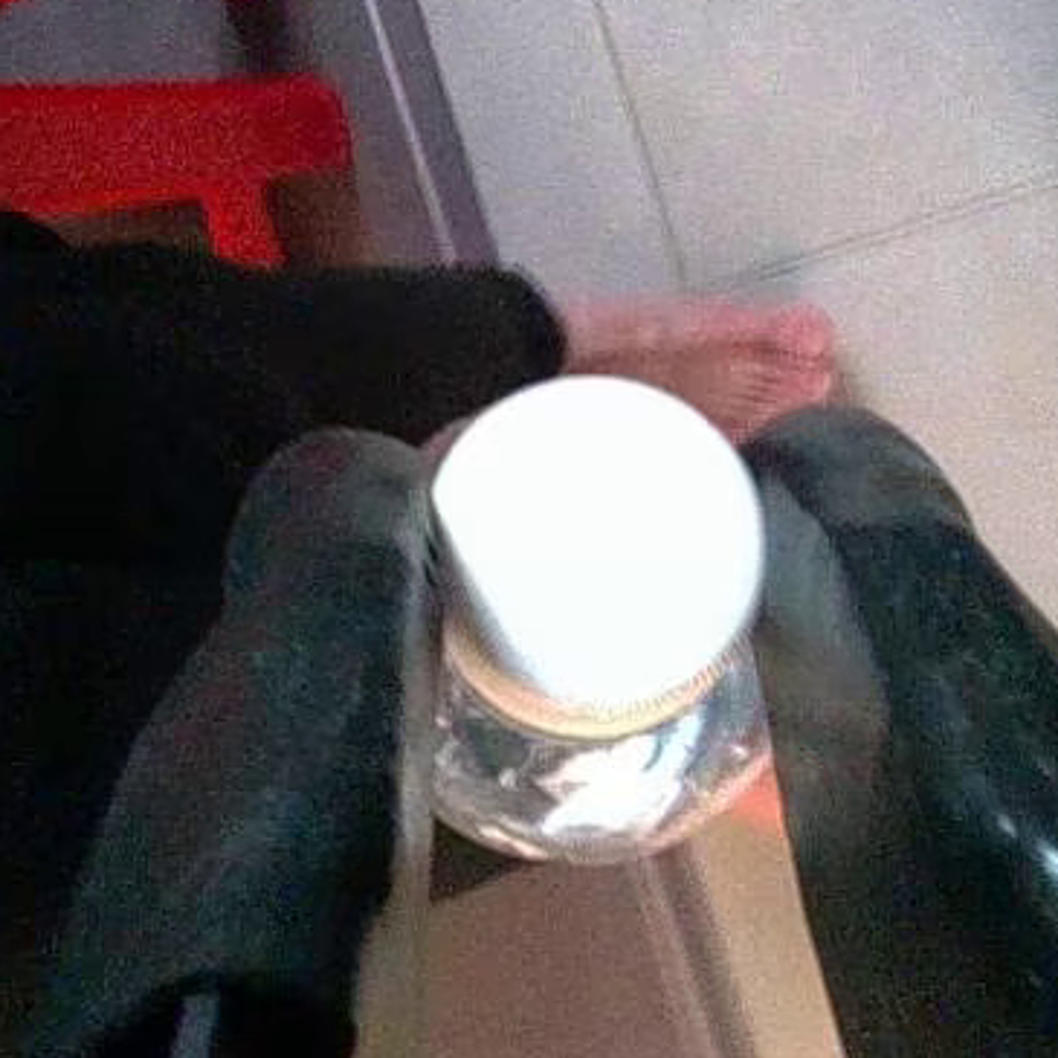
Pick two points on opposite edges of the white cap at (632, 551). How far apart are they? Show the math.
Actual size ≈ 2.3 cm
Edges: (448, 569), (760, 540)
Apparent size = √((760 - 448)² + (569 - 540)²) = 313 px
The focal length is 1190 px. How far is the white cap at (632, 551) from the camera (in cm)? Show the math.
Distance = focal length × actual size / apparent size = 1190 × 2.3 / 313 = 8.7 cm
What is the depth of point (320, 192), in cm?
73.2
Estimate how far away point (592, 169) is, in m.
0.69
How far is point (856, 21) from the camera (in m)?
0.62
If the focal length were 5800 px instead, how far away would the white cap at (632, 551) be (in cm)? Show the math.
Distance = focal length × actual size / apparent size = 5800 × 2.3 / 313 = 42.6 cm
